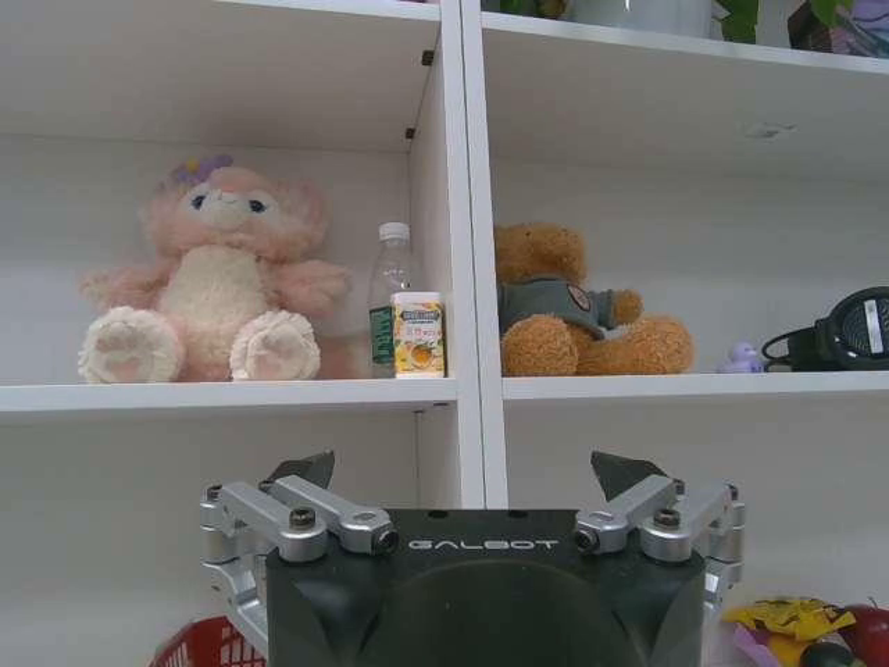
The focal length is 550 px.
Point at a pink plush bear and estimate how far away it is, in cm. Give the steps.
Pixel: (220, 309)
Endpoints: (122, 269), (343, 269)
Apparent size = 343 − 122 = 221 px
Physical size ≈ 20.9 cm
Depth = focal length × physical size / apparent size = 550 × 20.9 / 221 = 52.0 cm
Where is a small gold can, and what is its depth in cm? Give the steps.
Pixel: (418, 313)
Endpoints: (393, 335), (442, 334)
Apparent size = √((442 − 393)² + (335 − 334)²) = 49 px
Physical size ≈ 4.2 cm
Depth = focal length × physical size / apparent size = 550 × 4.2 / 49 = 47.1 cm
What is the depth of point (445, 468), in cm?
49.3
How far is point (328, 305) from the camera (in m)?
0.553
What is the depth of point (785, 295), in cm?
80.7
